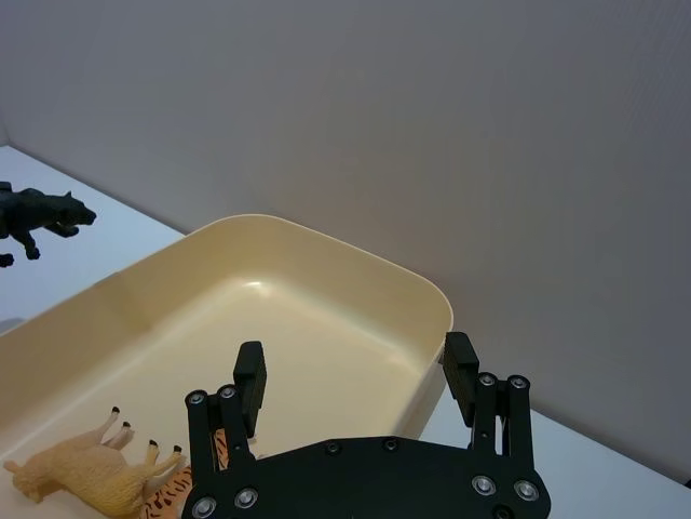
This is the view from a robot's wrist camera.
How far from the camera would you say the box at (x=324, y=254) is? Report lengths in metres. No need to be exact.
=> 0.39
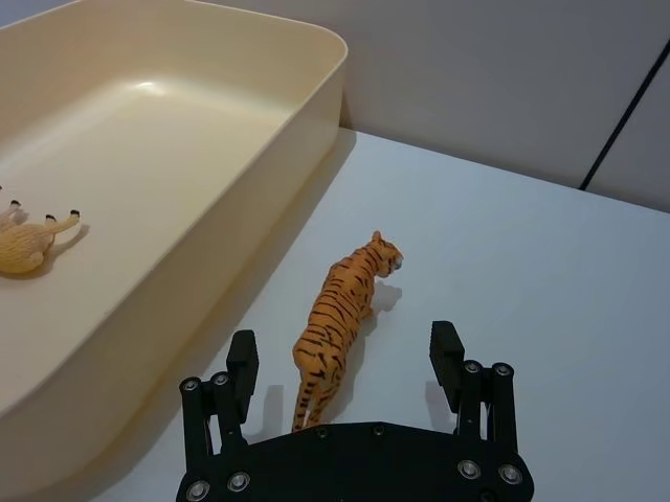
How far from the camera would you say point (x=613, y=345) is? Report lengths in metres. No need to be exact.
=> 0.24
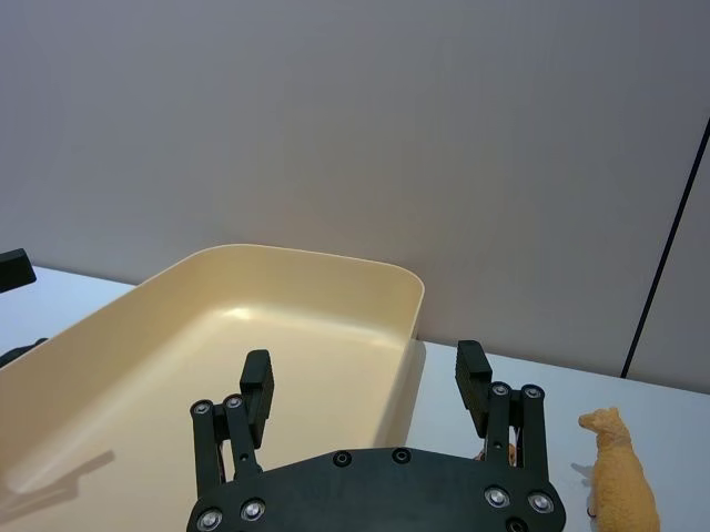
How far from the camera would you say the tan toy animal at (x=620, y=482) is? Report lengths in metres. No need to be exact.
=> 0.24
